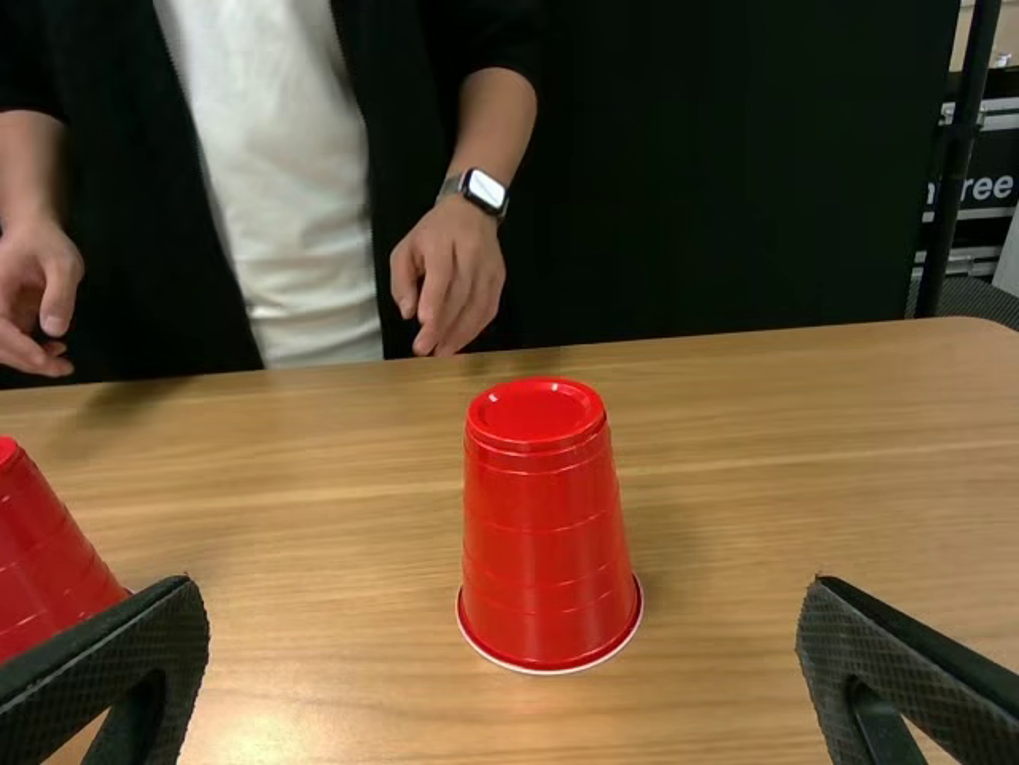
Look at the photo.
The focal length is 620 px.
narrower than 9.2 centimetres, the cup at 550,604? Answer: yes
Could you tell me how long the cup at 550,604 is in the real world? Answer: about 13.4 centimetres
